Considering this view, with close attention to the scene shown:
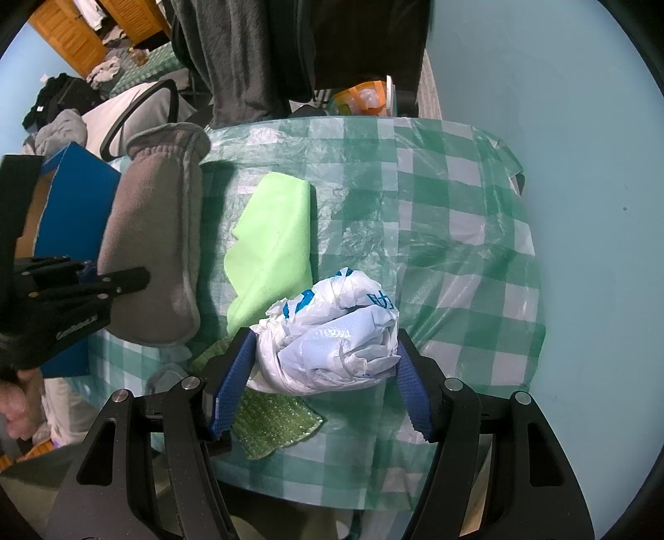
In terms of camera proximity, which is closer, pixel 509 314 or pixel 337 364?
pixel 337 364

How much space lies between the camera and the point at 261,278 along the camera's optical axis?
18.9 centimetres

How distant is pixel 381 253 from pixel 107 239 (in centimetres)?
22.6

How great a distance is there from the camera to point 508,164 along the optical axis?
0.19m

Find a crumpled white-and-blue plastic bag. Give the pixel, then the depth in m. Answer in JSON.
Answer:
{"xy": [332, 337], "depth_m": 0.095}

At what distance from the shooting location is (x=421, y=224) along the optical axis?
0.20 m

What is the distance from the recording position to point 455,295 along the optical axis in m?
0.18

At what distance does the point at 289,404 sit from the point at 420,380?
0.448 feet

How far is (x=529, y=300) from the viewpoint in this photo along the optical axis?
16.7 centimetres

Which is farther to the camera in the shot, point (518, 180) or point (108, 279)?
point (518, 180)

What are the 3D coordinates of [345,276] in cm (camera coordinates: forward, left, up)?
(10.8, -1.0, -0.3)

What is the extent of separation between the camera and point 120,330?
0.16m

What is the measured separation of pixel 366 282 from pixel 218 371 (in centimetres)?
6.7

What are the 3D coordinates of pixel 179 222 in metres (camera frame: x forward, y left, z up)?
(0.194, 0.122, 0.040)

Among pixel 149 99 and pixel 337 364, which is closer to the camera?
pixel 337 364

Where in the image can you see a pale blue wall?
(581, 166)

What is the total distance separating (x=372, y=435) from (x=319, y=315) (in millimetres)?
139

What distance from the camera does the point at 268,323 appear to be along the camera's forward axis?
116 millimetres

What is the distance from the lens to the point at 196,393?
67mm
